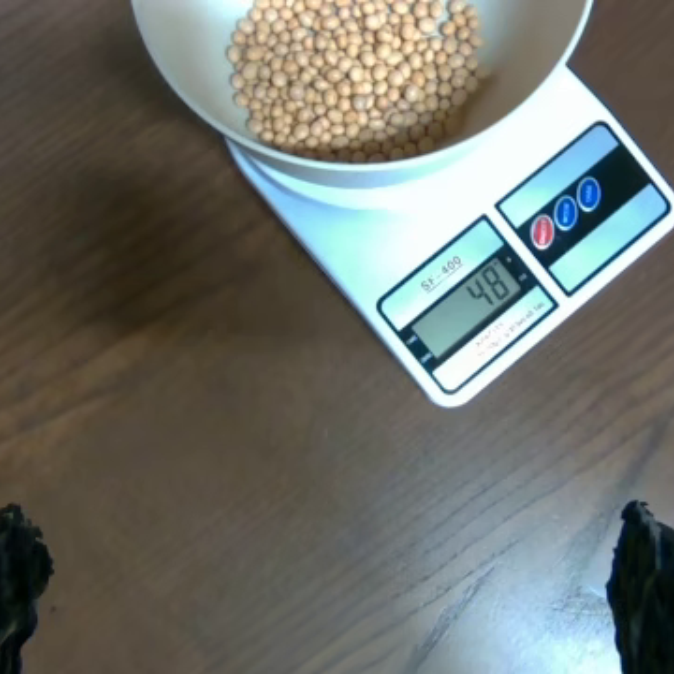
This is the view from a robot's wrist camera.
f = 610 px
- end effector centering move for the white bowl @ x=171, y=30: left: 6.3 centimetres; up: 7.5 centimetres
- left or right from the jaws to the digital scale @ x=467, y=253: right
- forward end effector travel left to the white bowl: 19.4 centimetres
